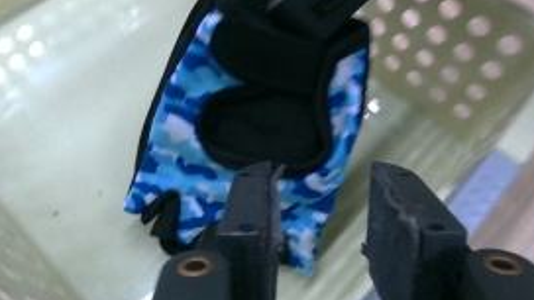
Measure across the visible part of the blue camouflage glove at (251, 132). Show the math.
True size: about 8.6 cm
Endpoints: (152, 104), (346, 159)
Size in pixels = sqrt((346 - 152)^2 + (159 - 104)^2) = 202 px
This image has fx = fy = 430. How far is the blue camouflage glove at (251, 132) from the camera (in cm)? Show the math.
Distance from the camera = focal length * true size / size in pixels = 430 * 8.6 / 202 = 18.3 cm
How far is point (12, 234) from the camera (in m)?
0.195
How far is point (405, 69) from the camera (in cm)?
23.0
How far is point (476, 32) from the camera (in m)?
0.188
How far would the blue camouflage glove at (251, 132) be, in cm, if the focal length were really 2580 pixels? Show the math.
Distance from the camera = focal length * true size / size in pixels = 2580 * 8.6 / 202 = 109.8 cm
